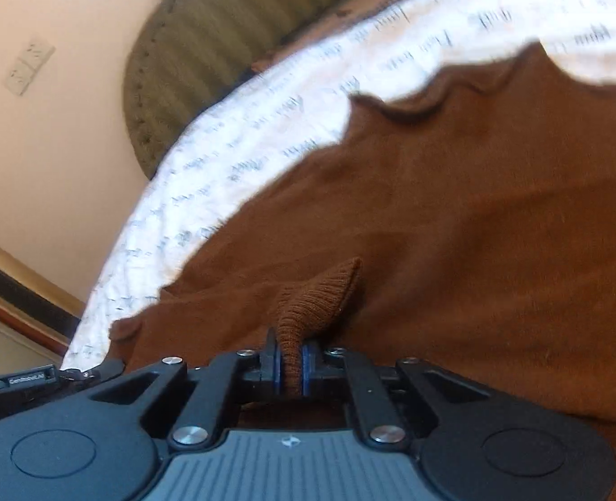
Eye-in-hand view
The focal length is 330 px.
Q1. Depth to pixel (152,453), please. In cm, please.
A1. around 4.7 cm

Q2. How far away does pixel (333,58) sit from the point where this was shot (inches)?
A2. around 12.9 in

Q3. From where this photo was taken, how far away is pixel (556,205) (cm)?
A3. around 12.5 cm

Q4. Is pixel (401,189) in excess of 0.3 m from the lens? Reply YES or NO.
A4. NO

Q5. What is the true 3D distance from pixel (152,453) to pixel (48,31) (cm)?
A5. around 107.2 cm

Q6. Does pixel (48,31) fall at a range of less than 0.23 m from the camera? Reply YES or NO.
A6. NO

